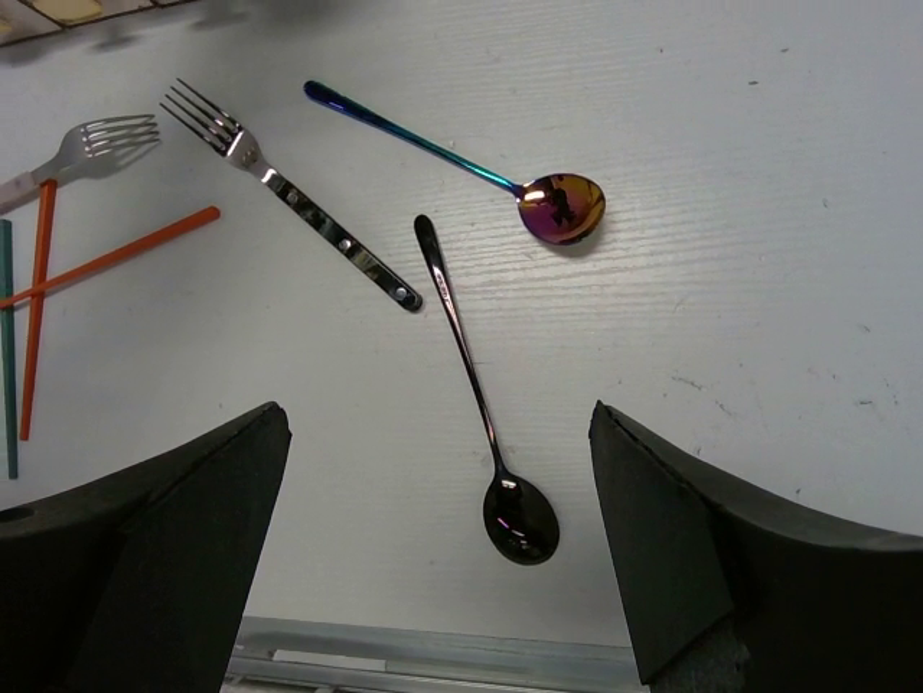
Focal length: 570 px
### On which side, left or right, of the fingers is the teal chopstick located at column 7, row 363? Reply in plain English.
Left, as far as I can tell.

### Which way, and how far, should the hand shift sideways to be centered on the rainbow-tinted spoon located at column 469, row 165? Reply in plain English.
Estimate: 9 mm right.

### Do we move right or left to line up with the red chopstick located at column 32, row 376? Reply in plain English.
Left, no doubt.

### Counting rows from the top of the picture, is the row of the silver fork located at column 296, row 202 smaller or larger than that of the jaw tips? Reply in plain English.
The row number is smaller for the silver fork located at column 296, row 202.

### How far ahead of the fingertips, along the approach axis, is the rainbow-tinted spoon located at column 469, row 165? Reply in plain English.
Around 210 mm to go.

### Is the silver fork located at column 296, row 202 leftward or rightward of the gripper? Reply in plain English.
Pretty sure it's left.

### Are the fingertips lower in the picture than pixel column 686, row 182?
Yes.

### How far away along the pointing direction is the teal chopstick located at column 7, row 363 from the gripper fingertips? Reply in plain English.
Close to 167 mm.

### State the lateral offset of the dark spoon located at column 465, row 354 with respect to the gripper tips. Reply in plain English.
It's 7 mm right.

